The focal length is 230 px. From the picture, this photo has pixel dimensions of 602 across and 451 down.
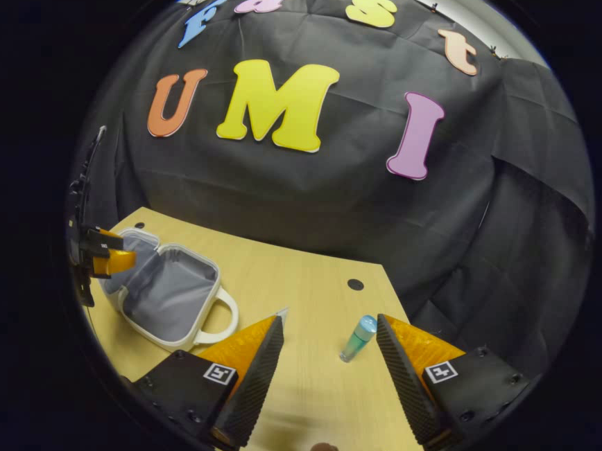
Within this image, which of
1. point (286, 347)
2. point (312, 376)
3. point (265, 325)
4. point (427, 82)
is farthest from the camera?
point (427, 82)

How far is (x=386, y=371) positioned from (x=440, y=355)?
422mm

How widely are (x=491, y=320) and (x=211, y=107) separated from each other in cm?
143.0

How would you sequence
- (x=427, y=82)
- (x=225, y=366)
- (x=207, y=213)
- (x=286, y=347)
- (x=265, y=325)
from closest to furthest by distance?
(x=225, y=366), (x=265, y=325), (x=286, y=347), (x=427, y=82), (x=207, y=213)

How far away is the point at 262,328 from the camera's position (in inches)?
4.98

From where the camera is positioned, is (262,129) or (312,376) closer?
(312,376)

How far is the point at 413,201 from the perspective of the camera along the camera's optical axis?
66.8cm

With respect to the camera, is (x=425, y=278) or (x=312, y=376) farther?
(x=425, y=278)

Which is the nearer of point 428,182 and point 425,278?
point 428,182

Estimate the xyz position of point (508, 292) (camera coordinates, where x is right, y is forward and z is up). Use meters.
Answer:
(0.796, 0.513, -0.314)

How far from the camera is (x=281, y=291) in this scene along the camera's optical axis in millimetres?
572

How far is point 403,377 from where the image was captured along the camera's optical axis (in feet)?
0.225

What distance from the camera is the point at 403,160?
23.12 inches

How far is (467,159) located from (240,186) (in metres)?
0.828

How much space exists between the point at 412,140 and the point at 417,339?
2.159 feet

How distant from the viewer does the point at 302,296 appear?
0.566 m

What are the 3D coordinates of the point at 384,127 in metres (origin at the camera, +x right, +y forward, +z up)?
(0.242, 0.554, 0.335)

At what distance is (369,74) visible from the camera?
495mm

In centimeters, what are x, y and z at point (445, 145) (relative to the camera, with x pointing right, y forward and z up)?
(48.4, 57.0, 31.6)

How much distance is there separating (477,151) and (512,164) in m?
0.203

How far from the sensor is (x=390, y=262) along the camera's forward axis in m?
0.785

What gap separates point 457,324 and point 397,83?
1.145 metres

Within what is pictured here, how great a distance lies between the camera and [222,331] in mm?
404
